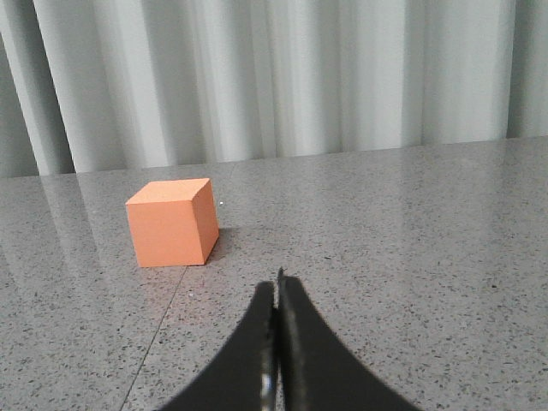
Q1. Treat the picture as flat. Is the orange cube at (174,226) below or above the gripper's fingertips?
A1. Above.

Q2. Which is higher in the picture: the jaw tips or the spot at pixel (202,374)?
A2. The jaw tips.

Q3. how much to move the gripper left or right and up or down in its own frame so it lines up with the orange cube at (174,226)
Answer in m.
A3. Left: 0.088 meters, down: 0.081 meters.

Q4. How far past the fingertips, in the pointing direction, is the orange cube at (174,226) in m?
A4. 0.232 meters.

